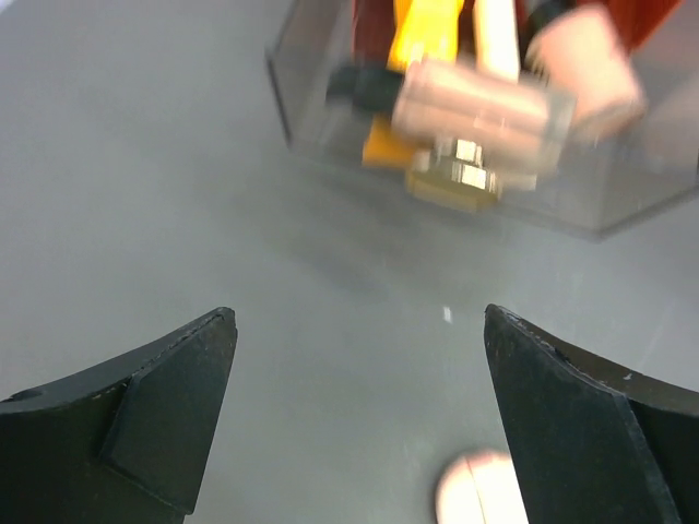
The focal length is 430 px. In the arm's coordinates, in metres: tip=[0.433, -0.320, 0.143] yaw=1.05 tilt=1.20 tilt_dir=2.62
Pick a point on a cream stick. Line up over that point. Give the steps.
Cream stick: pixel (494, 37)
Where the gripper would land: (359, 356)
Offset right in the image ≈ 0.066 m
Offset up in the image ≈ 0.140 m
Image right, in the arm's axes = (cos(yaw), sin(yaw)) = (cos(1.05), sin(1.05)) = (0.498, 0.867)
Image up, in the arm's axes = (-sin(yaw), cos(yaw)) = (-0.867, 0.498)
Move = offset right × image right + offset up × image up = 0.066 × (0.498, 0.867) + 0.140 × (-0.867, 0.498) = (-0.089, 0.127) m
New position = tip + move = (0.433, -0.320) + (-0.089, 0.127) = (0.344, -0.193) m
Distance to move = √((-0.089)² + 0.127²) = 0.155 m
Lined up to begin with (within 0.02 m)? 0.155 ≥ 0.02, so no
